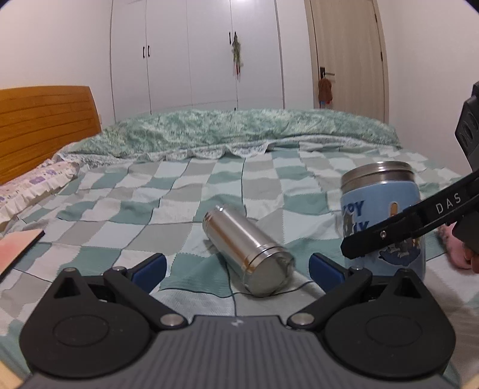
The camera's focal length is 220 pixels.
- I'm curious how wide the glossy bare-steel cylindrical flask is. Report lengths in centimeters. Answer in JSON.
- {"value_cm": 5.9}
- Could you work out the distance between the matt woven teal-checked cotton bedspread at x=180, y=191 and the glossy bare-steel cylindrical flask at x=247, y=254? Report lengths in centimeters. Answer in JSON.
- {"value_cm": 37.4}
